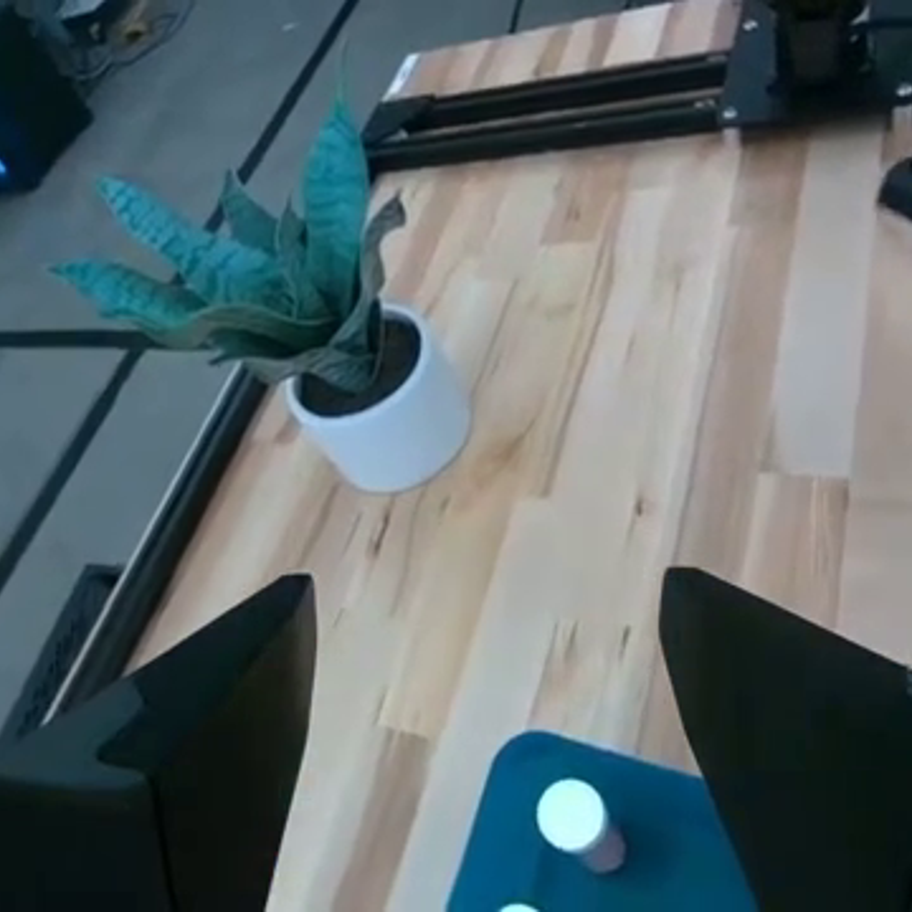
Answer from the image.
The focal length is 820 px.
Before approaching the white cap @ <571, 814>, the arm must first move 5.3 cm right and 18.1 cm down.
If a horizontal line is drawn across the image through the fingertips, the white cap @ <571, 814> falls below it.
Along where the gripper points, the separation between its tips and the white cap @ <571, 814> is 15.5 cm.
